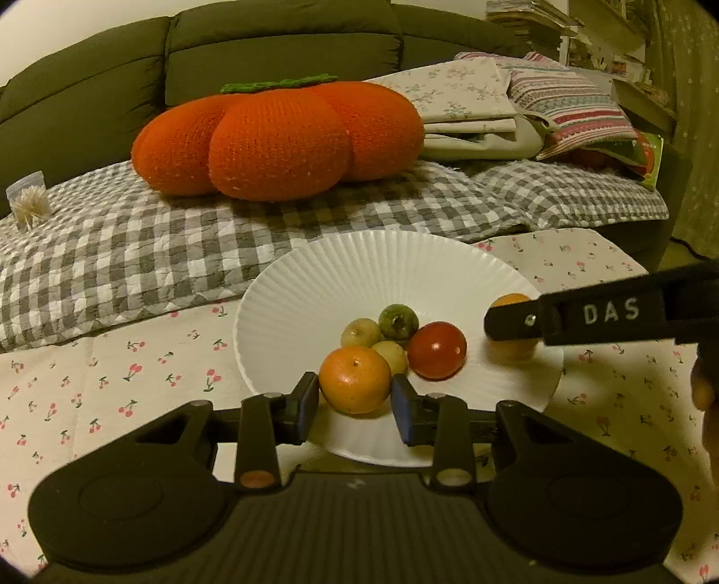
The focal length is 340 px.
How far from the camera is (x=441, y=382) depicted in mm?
201

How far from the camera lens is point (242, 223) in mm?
285

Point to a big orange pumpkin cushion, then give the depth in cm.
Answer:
(279,139), 24.6 cm

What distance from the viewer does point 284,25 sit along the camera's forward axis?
569 mm

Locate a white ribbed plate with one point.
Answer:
(337, 269)

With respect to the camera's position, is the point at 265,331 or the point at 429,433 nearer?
the point at 429,433

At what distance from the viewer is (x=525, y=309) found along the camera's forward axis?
0.430ft

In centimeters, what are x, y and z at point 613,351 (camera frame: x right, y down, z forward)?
(22.1, 4.3, 22.0)

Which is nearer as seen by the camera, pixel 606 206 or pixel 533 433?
pixel 533 433

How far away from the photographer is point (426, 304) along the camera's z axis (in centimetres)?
25.8

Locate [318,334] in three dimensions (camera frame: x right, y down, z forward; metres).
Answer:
(-0.024, 0.022, 0.222)

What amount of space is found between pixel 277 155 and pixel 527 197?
0.35m

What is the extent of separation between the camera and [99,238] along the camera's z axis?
0.25 metres

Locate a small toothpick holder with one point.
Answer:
(29, 202)

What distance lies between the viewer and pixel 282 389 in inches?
6.58

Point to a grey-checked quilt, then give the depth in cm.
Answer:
(134, 251), 25.1 cm

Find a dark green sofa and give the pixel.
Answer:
(90, 81)

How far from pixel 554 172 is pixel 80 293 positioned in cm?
66.2

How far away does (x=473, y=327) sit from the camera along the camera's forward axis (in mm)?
232

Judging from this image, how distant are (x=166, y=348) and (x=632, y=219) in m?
0.72

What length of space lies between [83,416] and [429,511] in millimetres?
245

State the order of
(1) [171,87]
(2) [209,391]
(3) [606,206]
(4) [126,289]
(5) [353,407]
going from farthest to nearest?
(1) [171,87]
(3) [606,206]
(4) [126,289]
(2) [209,391]
(5) [353,407]

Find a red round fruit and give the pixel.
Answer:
(437, 351)
